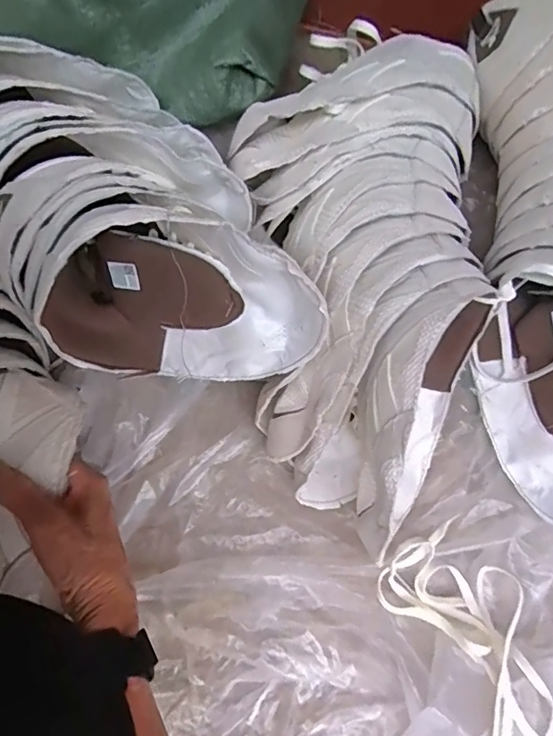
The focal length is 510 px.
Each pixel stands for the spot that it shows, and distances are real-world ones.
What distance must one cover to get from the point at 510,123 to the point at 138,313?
15.39 inches

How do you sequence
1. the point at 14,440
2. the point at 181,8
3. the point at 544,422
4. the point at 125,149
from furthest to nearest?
the point at 181,8, the point at 544,422, the point at 125,149, the point at 14,440

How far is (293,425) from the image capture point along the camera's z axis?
0.45 metres

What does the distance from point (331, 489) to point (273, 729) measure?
211 millimetres

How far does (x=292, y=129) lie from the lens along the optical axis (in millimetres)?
470

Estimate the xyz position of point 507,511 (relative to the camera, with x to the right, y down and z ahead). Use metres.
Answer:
(0.209, 0.130, 0.464)

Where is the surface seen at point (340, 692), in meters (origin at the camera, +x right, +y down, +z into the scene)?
(0.057, 0.285, 0.453)

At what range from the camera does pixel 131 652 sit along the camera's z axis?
1.005 ft

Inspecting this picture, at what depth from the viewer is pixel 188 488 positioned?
1.586 ft

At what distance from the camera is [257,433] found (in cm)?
50.3

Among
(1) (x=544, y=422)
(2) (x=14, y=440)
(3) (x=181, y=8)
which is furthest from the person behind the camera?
(3) (x=181, y=8)

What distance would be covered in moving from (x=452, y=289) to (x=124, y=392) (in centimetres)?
30.9

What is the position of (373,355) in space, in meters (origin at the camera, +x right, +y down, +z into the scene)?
(0.076, -0.010, 0.400)

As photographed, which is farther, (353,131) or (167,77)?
(167,77)

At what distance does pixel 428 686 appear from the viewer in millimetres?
409

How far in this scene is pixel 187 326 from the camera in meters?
0.45

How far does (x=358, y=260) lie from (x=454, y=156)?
0.501 ft

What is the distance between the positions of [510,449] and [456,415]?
2.26 inches

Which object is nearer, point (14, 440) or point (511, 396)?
point (14, 440)

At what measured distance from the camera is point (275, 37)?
0.52 meters

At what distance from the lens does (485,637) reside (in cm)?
43.3

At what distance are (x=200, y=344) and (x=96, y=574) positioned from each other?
0.20m
